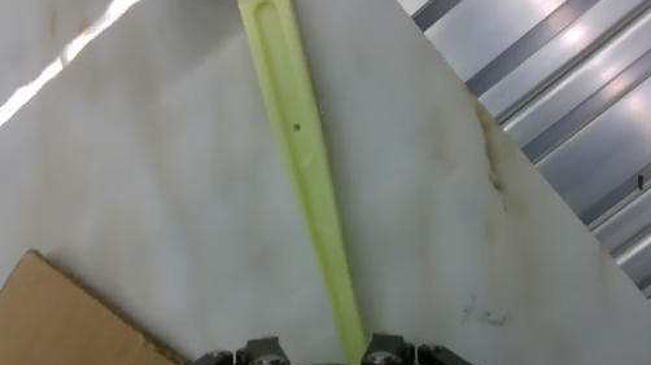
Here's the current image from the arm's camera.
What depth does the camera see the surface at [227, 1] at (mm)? 284 mm
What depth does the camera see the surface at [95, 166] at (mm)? 299 mm
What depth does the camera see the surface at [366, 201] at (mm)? 279 mm
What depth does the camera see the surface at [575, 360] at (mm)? 269 mm
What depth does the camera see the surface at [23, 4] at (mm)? 300 mm
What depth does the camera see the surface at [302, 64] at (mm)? 273 mm
